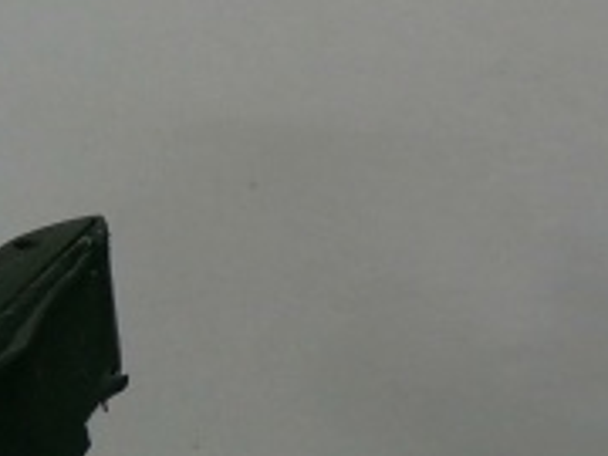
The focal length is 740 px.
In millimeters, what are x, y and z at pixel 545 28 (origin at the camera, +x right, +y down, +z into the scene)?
(68, -56, 199)

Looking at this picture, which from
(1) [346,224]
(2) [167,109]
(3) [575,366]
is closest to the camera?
(3) [575,366]

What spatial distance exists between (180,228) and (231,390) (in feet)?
0.13

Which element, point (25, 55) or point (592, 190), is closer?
point (592, 190)

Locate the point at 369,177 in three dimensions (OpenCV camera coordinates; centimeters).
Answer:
(1.6, -1.2, 17.2)

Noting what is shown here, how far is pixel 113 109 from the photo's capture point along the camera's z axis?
0.612ft

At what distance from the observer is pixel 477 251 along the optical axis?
160 mm

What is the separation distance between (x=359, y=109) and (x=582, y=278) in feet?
0.22

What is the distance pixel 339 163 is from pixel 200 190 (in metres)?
0.03

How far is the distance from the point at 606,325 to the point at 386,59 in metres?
0.09

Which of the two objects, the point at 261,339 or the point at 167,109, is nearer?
the point at 261,339

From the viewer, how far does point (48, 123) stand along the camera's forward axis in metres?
0.18

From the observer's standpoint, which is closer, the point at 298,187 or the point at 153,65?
the point at 298,187

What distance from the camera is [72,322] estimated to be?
0.273 ft

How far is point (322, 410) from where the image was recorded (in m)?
0.14

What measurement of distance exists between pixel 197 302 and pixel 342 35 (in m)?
0.09

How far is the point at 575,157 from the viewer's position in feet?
0.57

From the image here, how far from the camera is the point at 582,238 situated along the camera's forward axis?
16.1 cm

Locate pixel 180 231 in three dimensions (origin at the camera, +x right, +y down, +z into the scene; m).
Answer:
(-0.027, 0.001, 0.166)

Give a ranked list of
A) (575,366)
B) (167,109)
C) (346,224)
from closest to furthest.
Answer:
(575,366)
(346,224)
(167,109)

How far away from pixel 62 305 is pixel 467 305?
0.09 metres

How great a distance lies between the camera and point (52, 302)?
3.11 inches

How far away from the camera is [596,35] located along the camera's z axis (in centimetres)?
19.6
